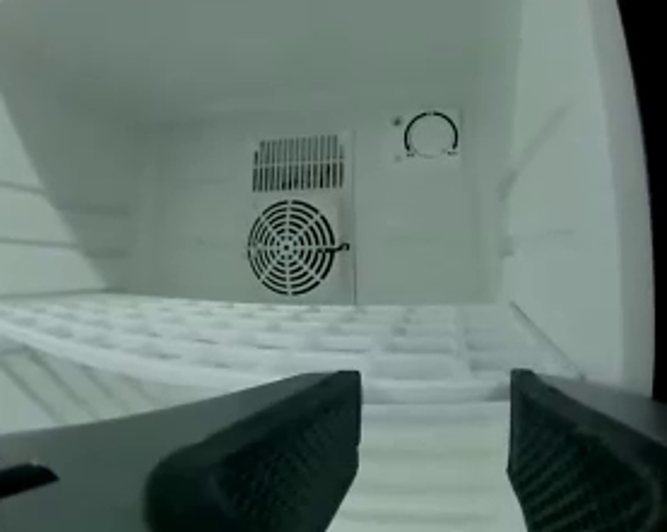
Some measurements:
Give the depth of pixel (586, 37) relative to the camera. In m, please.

The camera is 0.070 m from pixel (586, 37).

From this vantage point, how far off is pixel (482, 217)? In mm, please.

Roughly 258 mm.

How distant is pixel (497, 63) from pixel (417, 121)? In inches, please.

About 4.1 in apart.

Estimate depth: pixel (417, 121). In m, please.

I'd estimate 0.276 m.

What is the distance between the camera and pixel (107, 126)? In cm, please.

It's 30.5 cm away.

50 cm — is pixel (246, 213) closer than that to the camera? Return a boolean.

true

